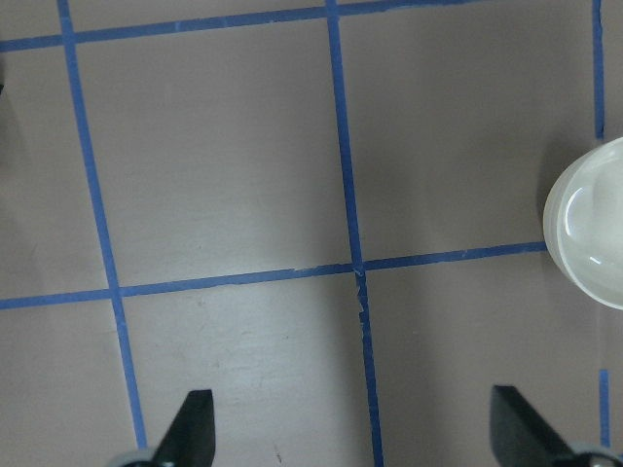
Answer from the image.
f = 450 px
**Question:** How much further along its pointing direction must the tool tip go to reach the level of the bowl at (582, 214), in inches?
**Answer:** Approx. 11.4 in.

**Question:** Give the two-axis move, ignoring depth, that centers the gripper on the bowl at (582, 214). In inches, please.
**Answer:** Right by 9.8 in, up by 1.8 in.

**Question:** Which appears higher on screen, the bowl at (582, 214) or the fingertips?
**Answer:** The bowl at (582, 214).

